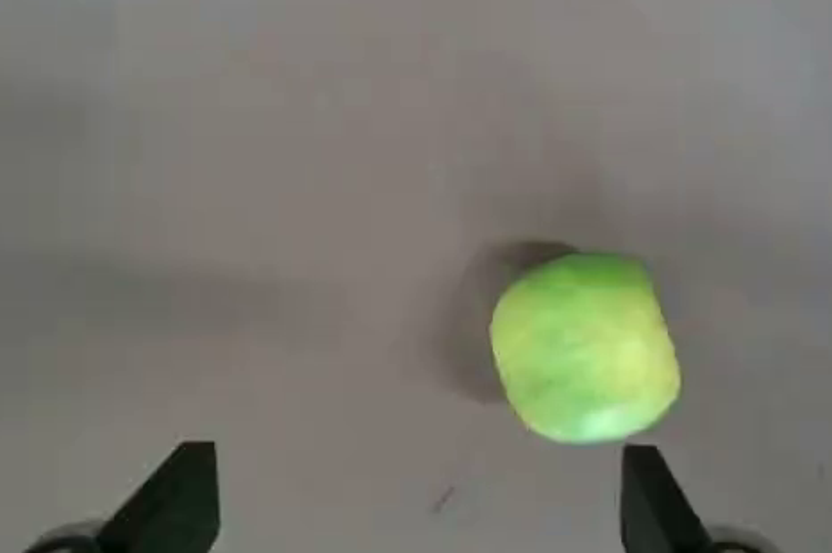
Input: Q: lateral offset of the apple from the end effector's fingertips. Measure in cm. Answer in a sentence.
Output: For the fingers to line up with the apple, the hand should shift 5.5 cm right.
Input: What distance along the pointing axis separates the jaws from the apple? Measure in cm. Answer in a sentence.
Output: Only counting the approach direction, the apple is forward of the fingertip plane by 11.3 cm.
